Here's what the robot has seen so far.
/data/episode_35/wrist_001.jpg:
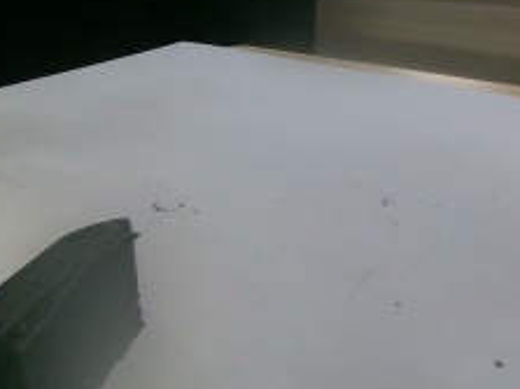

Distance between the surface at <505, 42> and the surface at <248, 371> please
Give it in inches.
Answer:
Roughly 59.1 inches.
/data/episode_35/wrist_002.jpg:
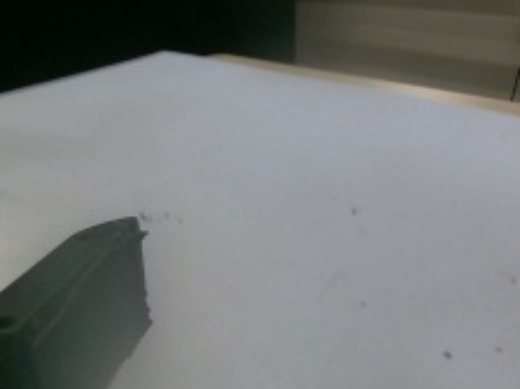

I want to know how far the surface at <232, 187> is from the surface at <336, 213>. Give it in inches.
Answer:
The distance is about 3.2 inches.
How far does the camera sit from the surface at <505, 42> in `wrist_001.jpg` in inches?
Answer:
Roughly 55.3 inches from the viewpoint.
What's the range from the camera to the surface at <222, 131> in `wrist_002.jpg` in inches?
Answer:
Somewhere near 18.3 inches.
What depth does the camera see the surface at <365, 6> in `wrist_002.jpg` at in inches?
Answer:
About 64.6 inches from the camera.
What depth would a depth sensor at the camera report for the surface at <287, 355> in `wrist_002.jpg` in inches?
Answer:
Around 8.3 inches.
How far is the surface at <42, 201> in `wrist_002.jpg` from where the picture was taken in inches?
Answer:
Maybe 14.3 inches.
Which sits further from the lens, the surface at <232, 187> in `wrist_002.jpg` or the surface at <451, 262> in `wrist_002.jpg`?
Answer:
The surface at <232, 187> in `wrist_002.jpg` is the more distant one.
